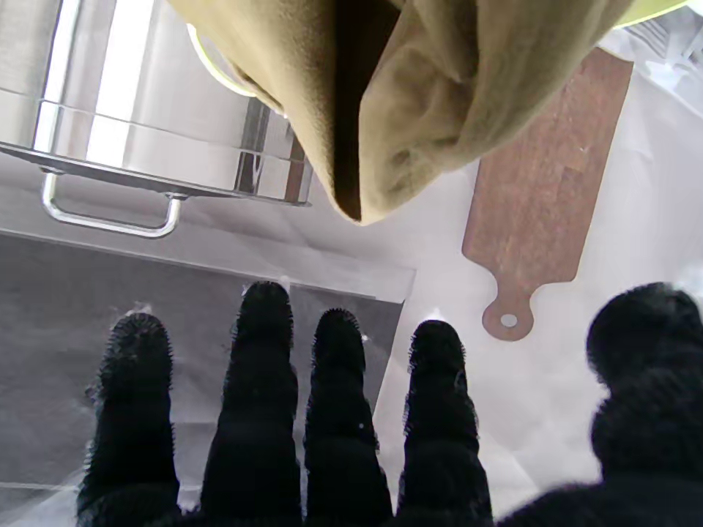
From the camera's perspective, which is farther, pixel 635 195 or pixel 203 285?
pixel 635 195

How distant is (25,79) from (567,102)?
45.9 centimetres

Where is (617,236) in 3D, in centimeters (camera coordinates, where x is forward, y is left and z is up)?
(45.6, -29.7, 3.0)

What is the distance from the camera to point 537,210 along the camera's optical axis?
0.409 m

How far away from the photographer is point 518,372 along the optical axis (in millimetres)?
426

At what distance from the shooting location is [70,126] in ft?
0.886

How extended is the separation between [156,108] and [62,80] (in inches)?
2.41

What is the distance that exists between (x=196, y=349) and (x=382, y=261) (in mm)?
168

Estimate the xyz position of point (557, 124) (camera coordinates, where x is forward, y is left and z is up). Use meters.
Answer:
(0.405, -0.204, 0.138)

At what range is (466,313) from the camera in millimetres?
393

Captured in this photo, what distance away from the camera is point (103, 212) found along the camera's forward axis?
0.277 meters

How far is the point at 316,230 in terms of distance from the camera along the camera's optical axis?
32.9 centimetres

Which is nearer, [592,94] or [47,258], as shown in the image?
[47,258]

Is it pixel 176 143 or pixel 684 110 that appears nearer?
pixel 176 143

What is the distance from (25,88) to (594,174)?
507 millimetres

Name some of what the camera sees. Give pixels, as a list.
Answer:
- pillowcase (406, 94)

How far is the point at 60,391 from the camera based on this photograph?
0.900 feet

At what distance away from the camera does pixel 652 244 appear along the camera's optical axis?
482 millimetres
